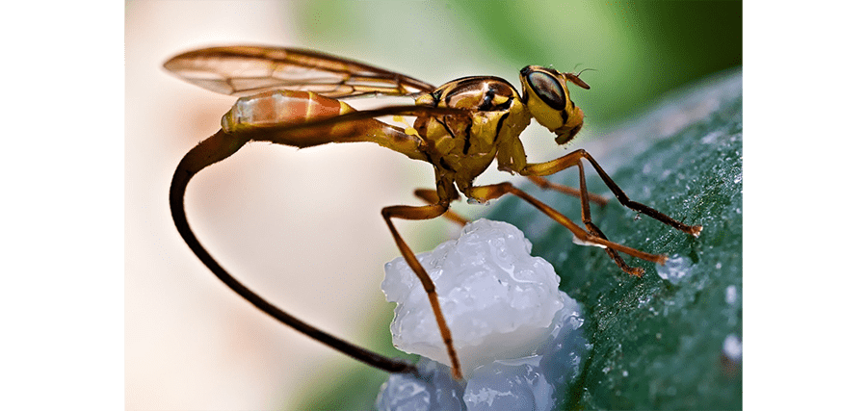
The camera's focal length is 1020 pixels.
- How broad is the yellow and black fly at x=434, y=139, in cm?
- 1.0 cm.
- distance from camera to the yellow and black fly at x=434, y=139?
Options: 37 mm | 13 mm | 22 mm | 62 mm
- 37 mm
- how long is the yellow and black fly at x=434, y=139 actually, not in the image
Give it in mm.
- 20 mm.
